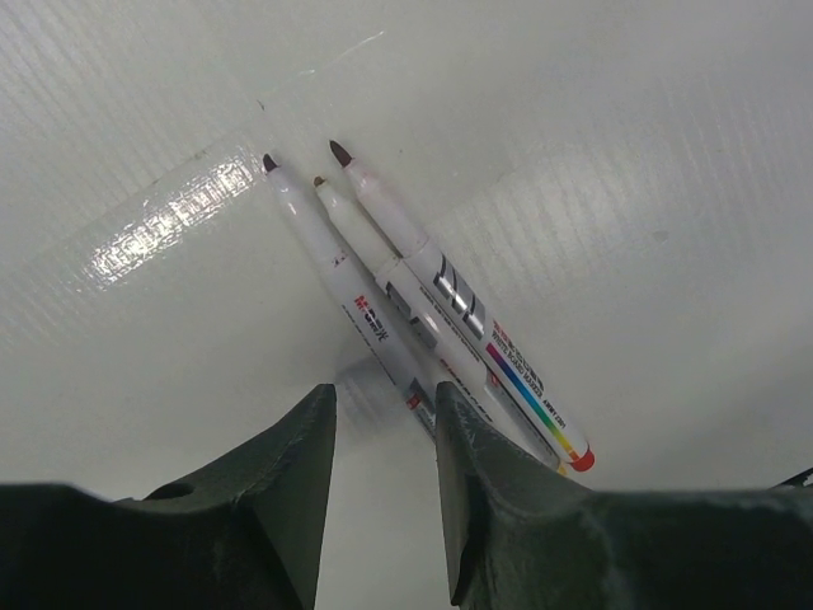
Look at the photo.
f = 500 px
### From the camera's view, which of right or left makes the statement 'the white pen at 430,266 lies to the ___ of the red cap at 582,464' true?
left

### Printed on a clear overhead transparency and flipped over, which side of the red cap at 582,464 would the white pen at 430,266 show up on, right or left?
right

